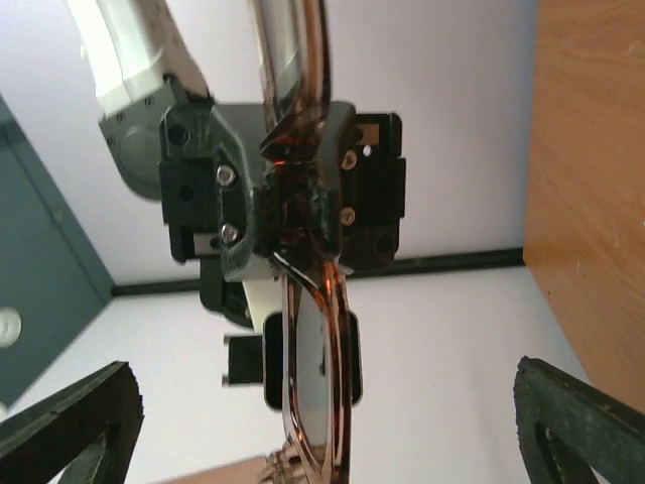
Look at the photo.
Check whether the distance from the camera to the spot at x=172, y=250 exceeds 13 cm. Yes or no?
yes
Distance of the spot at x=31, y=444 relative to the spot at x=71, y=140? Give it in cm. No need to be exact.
approximately 90 cm
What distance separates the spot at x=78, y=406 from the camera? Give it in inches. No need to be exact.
approximately 3 in
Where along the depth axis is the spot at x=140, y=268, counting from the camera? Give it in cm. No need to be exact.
approximately 95 cm
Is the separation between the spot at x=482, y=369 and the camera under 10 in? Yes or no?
no
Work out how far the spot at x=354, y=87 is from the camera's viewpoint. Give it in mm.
approximately 673 mm
